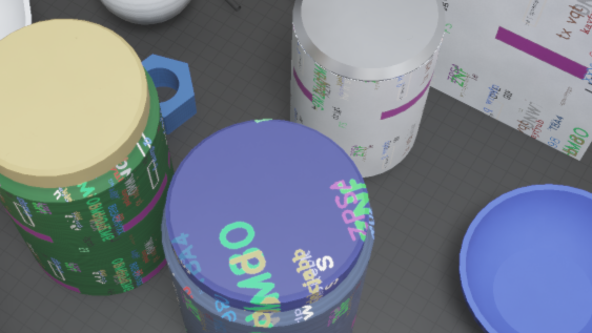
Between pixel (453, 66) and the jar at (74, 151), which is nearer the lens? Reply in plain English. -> Checking the jar at (74, 151) against pixel (453, 66), the one with less depth is the jar at (74, 151).
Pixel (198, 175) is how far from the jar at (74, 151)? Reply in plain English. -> A string stretched from the jar at (74, 151) to pixel (198, 175) would measure 5.3 centimeters.
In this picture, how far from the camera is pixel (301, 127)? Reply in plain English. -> Looking through the camera, pixel (301, 127) is about 40.0 centimeters away.
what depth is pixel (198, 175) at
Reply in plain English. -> In this image, the depth of pixel (198, 175) is roughly 38.8 centimeters.
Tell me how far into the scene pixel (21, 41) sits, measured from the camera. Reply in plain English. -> The distance from the camera to pixel (21, 41) is 41.4 centimeters.
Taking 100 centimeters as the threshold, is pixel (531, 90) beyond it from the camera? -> nope
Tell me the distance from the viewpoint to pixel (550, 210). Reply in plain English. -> From the look of it, pixel (550, 210) is 51.7 centimeters from the camera.
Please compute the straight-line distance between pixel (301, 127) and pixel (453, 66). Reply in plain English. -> In the real scene, pixel (301, 127) and pixel (453, 66) are separated by 17.6 centimeters, point to point.
